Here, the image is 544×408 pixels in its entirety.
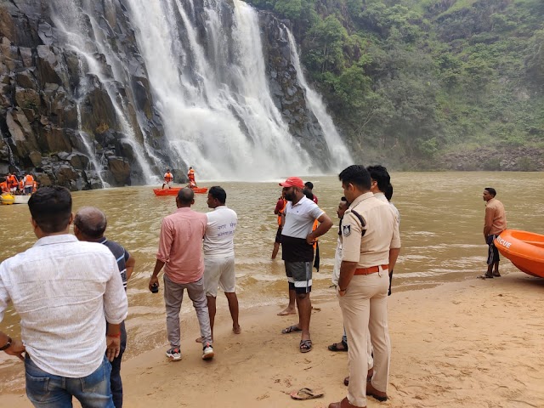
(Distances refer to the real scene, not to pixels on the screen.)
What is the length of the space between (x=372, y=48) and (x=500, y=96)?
17572mm

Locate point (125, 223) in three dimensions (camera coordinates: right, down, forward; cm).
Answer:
(-423, 58, 1090)

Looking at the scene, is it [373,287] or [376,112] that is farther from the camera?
[376,112]

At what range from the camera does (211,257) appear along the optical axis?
13.6 feet

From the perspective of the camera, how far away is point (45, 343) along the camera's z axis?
1.80 m

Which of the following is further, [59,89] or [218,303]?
[59,89]

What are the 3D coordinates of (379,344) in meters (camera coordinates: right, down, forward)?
(0.82, 1.07, 2.86)

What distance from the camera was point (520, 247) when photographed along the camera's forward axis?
239 inches

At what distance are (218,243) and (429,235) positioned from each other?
760 cm

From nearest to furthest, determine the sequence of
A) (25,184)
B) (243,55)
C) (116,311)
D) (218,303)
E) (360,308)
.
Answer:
(116,311)
(360,308)
(218,303)
(25,184)
(243,55)

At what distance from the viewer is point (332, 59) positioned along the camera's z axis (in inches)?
1718

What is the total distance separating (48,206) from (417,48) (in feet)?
195

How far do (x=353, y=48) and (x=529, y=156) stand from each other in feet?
77.0

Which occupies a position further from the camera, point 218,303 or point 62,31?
point 62,31

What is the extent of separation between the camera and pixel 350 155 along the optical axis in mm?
43562

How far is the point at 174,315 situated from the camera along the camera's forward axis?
3859mm

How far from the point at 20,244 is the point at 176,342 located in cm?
680

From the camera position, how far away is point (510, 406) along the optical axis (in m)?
2.71

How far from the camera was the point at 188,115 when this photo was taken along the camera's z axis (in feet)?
95.7

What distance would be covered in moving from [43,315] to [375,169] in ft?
9.04

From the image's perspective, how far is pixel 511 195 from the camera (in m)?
19.1

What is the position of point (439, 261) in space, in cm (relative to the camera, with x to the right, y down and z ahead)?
(346, 118, 778)

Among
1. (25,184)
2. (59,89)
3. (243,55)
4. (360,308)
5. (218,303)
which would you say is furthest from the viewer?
(243,55)
